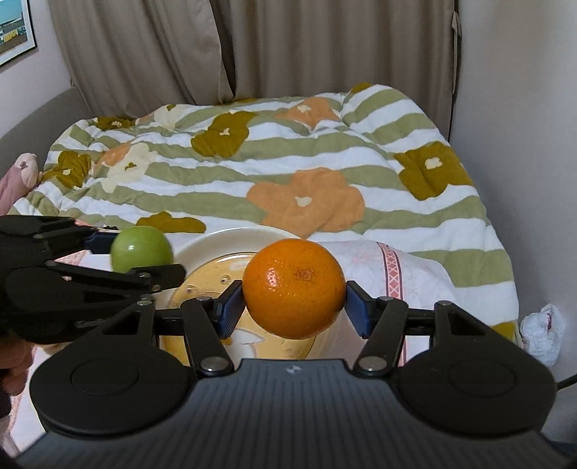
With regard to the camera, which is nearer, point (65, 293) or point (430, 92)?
point (65, 293)

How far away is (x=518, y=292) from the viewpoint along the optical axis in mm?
578

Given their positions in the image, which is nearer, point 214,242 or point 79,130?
point 214,242

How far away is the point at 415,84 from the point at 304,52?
21.15 inches

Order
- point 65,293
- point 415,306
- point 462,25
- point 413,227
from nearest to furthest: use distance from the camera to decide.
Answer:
point 65,293 < point 415,306 < point 413,227 < point 462,25

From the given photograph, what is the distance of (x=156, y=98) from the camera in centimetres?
122.8

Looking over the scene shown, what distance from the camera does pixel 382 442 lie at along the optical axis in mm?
34

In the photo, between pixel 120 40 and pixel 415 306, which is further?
pixel 120 40

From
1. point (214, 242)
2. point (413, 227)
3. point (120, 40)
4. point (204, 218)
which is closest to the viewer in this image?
point (214, 242)

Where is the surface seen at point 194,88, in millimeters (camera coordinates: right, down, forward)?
(-461, -639, 1103)

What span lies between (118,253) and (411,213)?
55.2 cm

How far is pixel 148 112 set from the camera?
1329mm

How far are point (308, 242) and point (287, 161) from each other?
24.39 inches

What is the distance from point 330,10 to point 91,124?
1337 mm

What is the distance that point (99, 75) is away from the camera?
3.666 feet

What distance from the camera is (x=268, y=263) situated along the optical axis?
0.421ft

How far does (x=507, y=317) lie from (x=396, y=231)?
0.950 ft

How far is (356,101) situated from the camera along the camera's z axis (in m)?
0.926

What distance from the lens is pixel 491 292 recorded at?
0.369 m

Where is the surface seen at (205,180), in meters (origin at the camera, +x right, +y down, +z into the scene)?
(-0.250, -0.123, 0.744)

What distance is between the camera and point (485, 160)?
0.799m

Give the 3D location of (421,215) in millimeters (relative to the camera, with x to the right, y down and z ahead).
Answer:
(281, -17, 542)

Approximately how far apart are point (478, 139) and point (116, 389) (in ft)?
3.823
